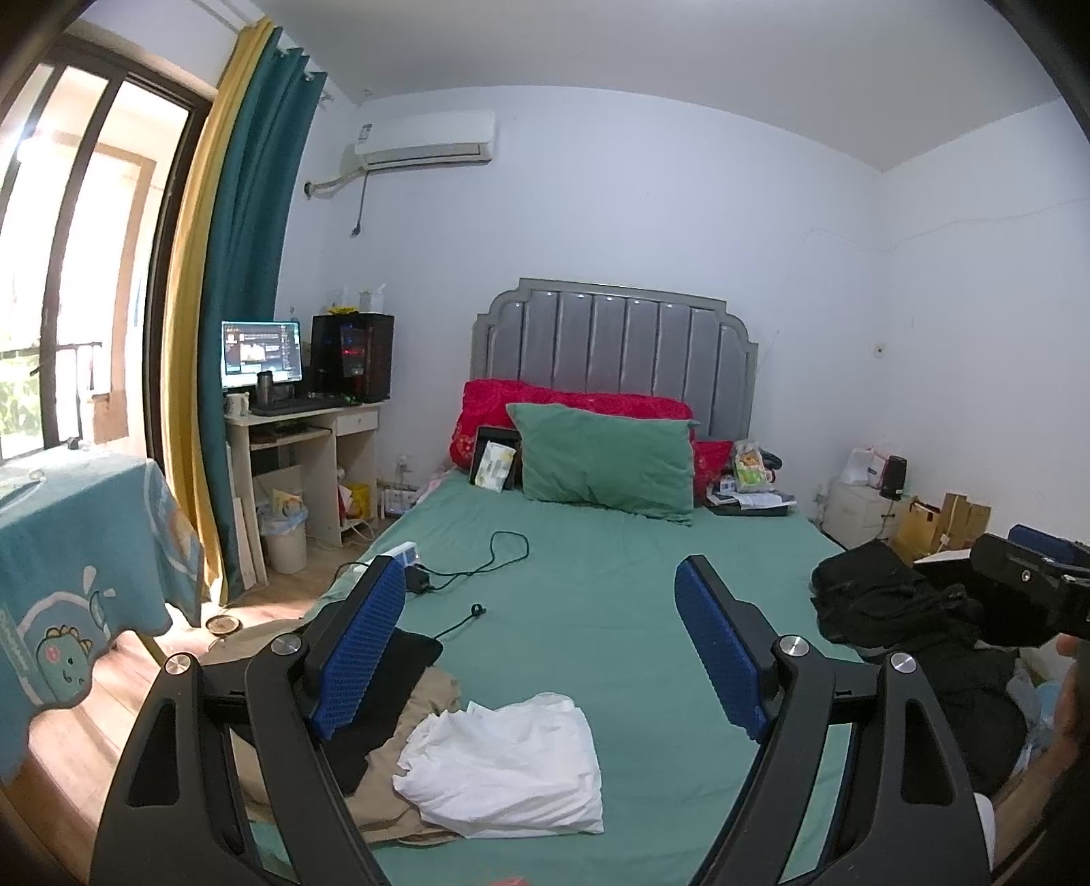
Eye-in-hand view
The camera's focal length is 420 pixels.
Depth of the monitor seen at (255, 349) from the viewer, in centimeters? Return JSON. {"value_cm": 153.8}
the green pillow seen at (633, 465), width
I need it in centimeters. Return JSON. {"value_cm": 31.0}
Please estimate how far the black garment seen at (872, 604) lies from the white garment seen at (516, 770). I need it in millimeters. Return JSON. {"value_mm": 789}
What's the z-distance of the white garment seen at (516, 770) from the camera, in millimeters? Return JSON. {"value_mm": 407}
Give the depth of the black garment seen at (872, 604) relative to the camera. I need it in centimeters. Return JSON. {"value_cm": 65.0}
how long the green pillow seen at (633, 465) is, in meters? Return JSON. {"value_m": 0.607}
